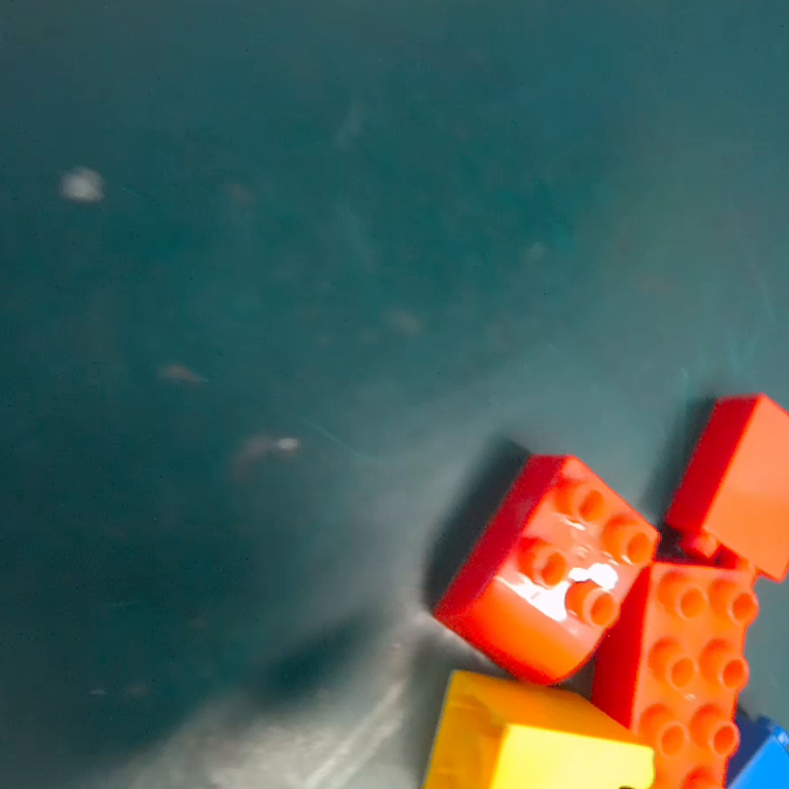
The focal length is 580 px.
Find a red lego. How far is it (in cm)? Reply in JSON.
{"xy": [565, 548], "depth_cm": 13.3}
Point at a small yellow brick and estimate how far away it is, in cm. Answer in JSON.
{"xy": [535, 758], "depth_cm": 12.1}
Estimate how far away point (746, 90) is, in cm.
16.4
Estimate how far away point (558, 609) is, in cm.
13.5
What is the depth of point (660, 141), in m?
0.157
